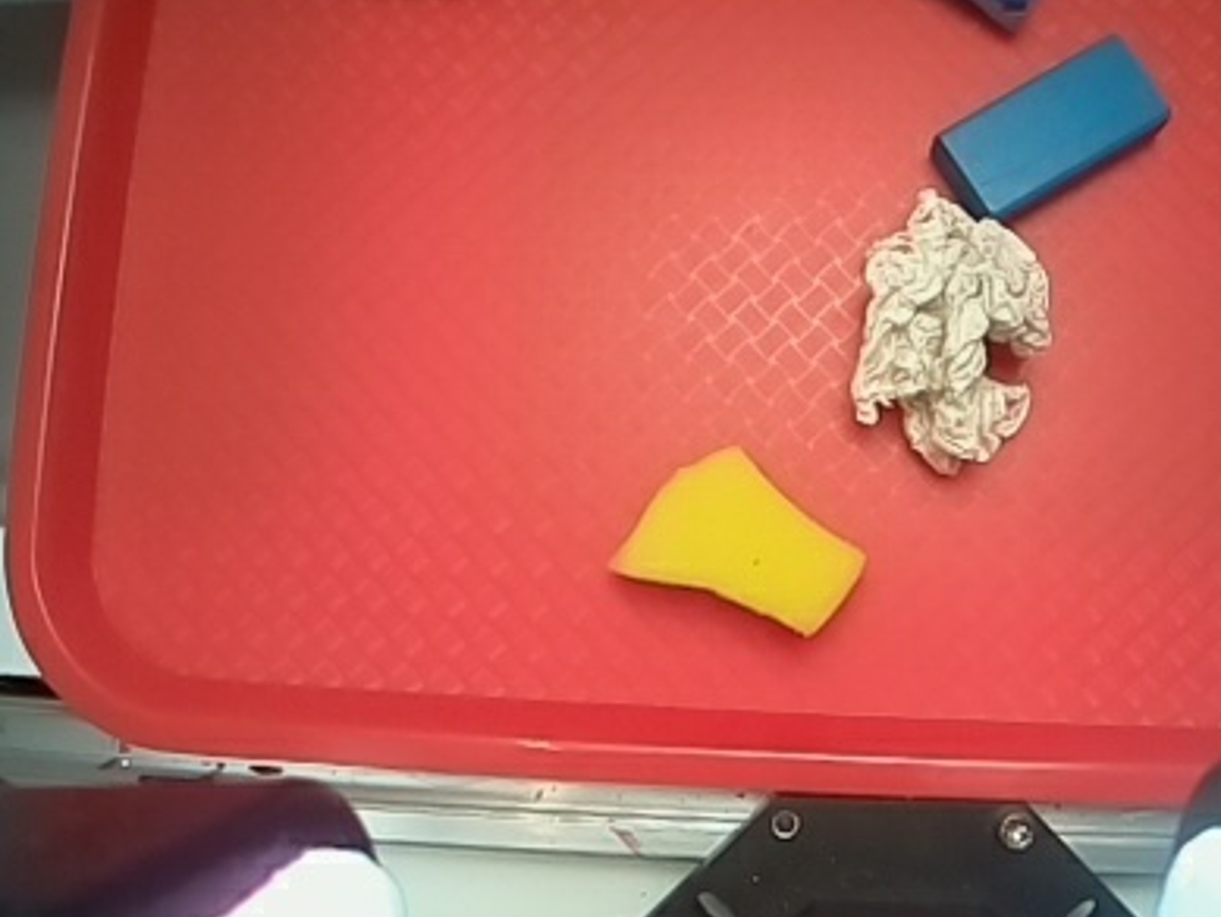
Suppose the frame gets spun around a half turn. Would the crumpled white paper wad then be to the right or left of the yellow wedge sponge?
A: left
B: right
A

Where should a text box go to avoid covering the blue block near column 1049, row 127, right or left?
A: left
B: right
A

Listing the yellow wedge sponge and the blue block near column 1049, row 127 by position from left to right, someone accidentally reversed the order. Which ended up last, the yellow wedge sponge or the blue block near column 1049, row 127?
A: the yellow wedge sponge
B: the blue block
A

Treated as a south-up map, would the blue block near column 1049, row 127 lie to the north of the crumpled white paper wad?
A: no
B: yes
A

